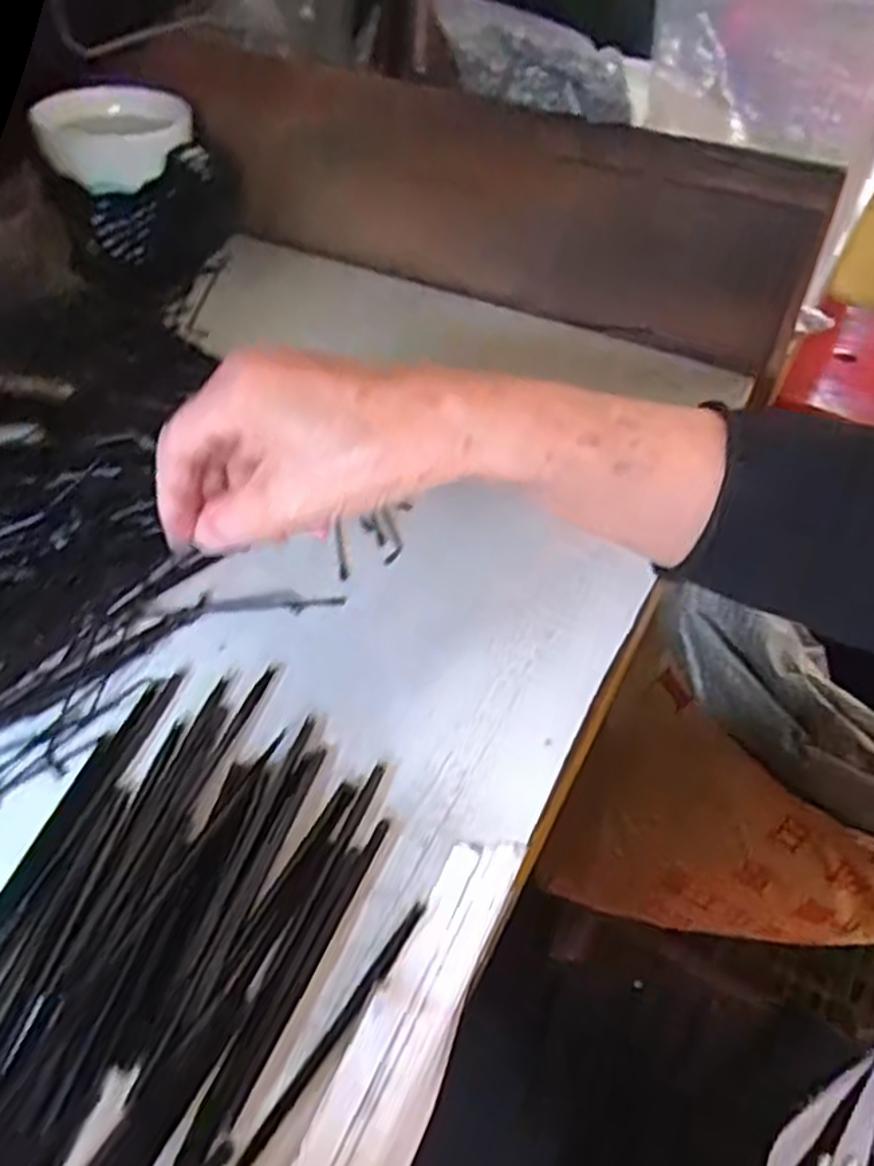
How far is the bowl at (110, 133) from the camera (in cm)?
53.1
